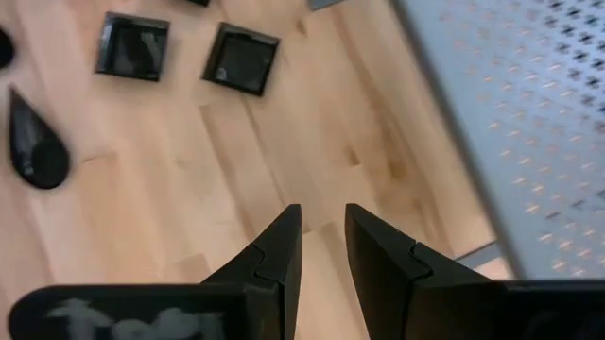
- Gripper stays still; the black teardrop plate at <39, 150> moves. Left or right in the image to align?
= right
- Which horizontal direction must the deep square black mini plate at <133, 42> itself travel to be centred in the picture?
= right
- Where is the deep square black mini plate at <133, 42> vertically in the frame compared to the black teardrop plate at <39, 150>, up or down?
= up
